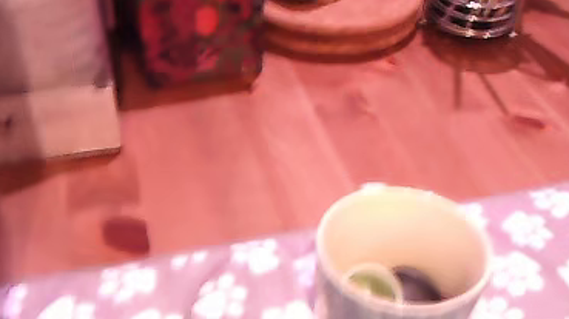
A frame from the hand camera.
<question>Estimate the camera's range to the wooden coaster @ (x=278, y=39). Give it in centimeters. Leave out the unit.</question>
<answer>59.8</answer>
